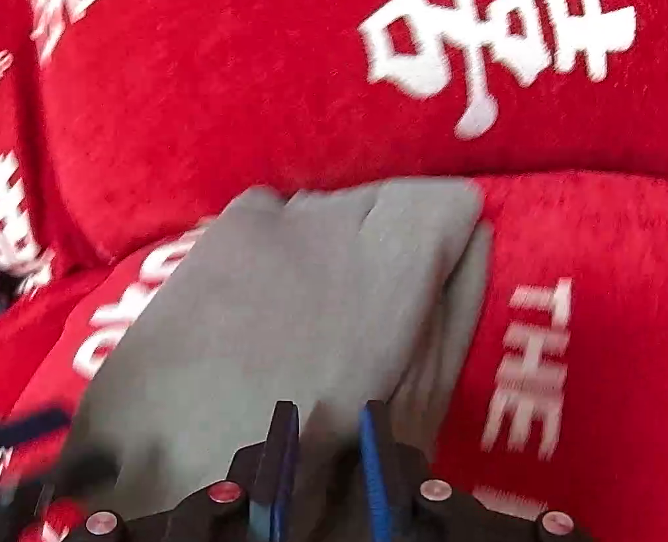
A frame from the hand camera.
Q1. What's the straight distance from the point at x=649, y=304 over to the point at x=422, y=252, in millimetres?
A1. The vector from the point at x=649, y=304 to the point at x=422, y=252 has a length of 129 mm.

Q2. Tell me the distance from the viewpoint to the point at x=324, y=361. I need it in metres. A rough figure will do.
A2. The depth of the point at x=324, y=361 is 0.18 m.

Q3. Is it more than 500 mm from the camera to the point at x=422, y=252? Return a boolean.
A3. false

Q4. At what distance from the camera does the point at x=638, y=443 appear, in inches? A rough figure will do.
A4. Looking through the camera, the point at x=638, y=443 is about 5 in away.

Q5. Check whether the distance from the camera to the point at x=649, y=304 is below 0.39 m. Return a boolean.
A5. true

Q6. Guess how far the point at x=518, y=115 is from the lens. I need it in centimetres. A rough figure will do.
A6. From the viewpoint of this photo, the point at x=518, y=115 is 24 cm away.

